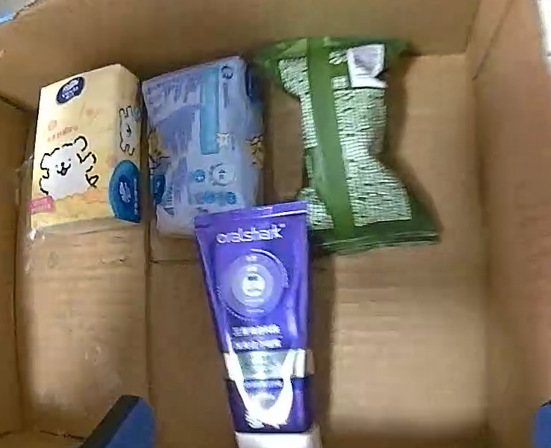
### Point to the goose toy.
goose toy not visible

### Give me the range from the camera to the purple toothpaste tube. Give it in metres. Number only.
0.219

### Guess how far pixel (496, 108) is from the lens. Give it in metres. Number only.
0.196

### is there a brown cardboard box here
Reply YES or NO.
YES

